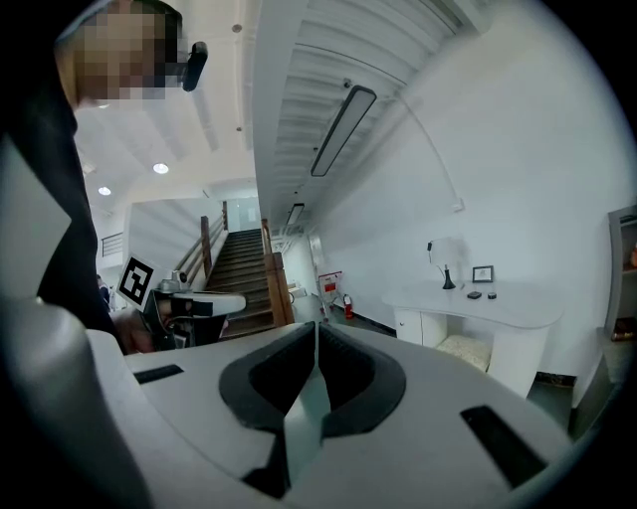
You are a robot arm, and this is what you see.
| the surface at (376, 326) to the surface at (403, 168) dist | 2.19 meters. |
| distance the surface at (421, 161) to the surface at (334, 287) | 2.62 meters. |
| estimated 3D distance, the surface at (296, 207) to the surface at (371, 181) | 1.74 meters. |
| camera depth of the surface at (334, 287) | 3.10 meters. |
